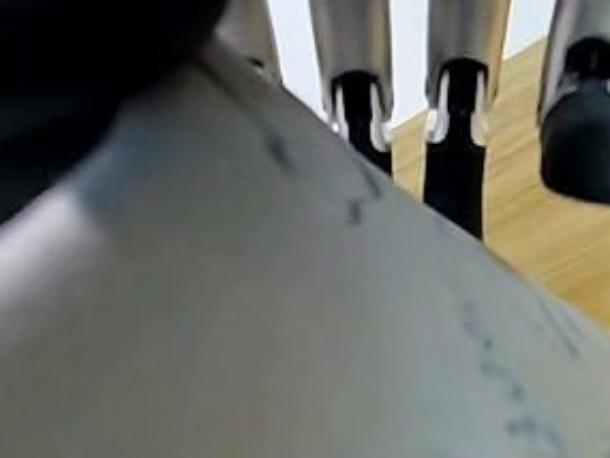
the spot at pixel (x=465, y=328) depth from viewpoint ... 7 cm.
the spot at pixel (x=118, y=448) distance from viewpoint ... 4 cm.
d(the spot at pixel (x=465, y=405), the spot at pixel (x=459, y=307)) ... 1 cm.
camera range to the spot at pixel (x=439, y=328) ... 6 cm.
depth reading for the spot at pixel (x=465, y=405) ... 6 cm.
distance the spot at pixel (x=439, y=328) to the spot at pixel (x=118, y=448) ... 3 cm.
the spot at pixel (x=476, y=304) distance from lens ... 7 cm.
